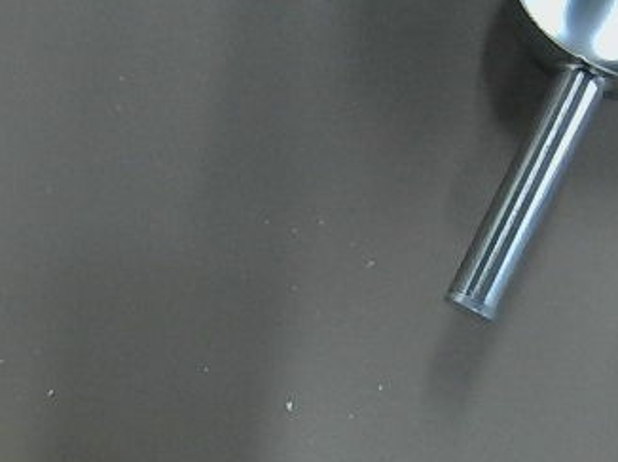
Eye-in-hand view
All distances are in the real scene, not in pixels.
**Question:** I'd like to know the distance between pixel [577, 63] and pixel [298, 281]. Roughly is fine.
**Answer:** 5 inches

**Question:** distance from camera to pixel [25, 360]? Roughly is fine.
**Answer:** 14 inches

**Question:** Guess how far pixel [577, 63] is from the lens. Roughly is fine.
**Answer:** 12 inches

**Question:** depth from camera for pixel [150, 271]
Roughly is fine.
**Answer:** 14 inches

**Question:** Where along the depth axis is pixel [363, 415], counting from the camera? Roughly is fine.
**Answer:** 14 inches

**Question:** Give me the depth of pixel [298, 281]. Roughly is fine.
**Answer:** 14 inches

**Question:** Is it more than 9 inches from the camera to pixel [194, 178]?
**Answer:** yes

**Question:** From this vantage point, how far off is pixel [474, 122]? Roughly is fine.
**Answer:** 14 inches

